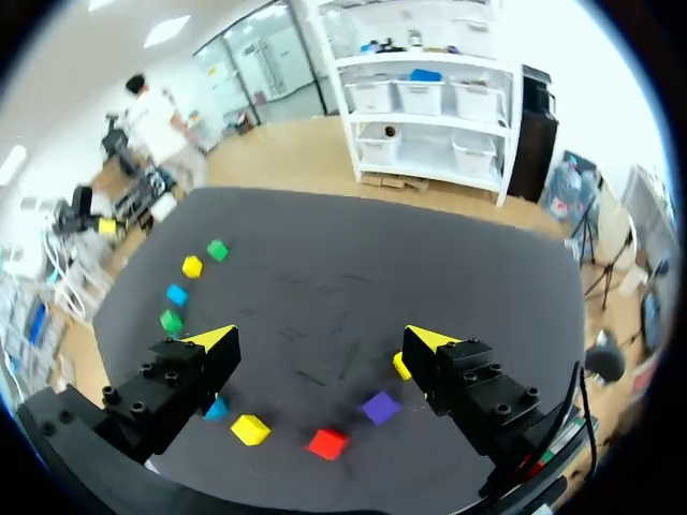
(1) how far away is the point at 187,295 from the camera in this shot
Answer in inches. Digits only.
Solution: 15.7
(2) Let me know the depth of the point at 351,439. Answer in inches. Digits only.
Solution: 7.7
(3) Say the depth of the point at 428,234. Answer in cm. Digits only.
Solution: 36.1
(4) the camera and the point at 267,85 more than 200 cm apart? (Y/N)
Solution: Y.
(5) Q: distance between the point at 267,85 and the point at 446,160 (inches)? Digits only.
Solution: 121.0
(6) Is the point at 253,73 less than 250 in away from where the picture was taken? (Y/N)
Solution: Y.
